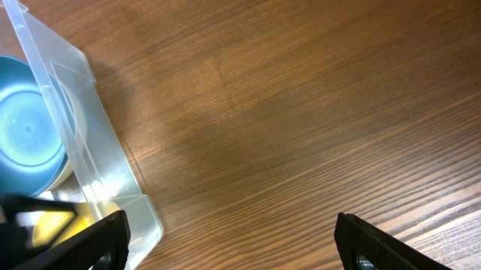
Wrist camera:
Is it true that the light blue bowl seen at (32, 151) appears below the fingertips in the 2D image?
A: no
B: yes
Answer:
A: no
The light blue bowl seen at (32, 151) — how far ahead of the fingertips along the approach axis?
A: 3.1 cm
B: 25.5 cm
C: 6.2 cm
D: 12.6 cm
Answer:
B: 25.5 cm
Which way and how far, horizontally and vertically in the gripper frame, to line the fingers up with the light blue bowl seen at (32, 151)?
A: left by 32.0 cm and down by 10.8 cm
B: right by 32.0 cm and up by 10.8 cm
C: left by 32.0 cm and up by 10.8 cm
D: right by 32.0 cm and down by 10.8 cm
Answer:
A: left by 32.0 cm and down by 10.8 cm
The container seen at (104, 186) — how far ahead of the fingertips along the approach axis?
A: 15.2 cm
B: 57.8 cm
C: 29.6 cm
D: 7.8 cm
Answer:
A: 15.2 cm
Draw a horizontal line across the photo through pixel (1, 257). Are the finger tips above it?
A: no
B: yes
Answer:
B: yes
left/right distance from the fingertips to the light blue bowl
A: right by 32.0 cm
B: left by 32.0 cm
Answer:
B: left by 32.0 cm
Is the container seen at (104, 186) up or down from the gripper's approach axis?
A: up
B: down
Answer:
B: down
